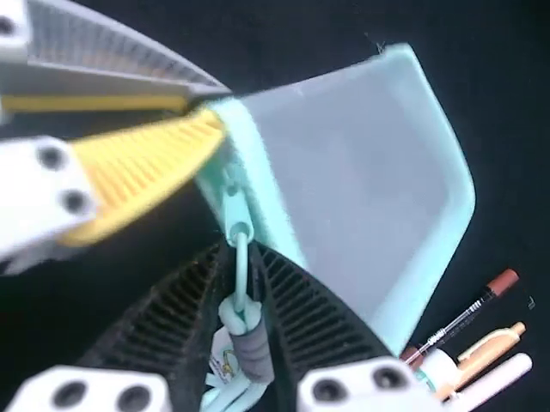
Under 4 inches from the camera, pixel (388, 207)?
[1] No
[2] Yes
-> [1] No
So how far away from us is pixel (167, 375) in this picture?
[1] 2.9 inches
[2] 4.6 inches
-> [1] 2.9 inches
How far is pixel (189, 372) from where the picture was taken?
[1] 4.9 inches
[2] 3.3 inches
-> [2] 3.3 inches
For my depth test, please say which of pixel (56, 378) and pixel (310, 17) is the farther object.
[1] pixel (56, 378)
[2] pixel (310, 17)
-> [2] pixel (310, 17)
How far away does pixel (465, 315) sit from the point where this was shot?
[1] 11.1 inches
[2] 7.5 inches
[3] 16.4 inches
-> [1] 11.1 inches
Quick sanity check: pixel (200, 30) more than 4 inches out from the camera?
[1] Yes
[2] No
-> [1] Yes
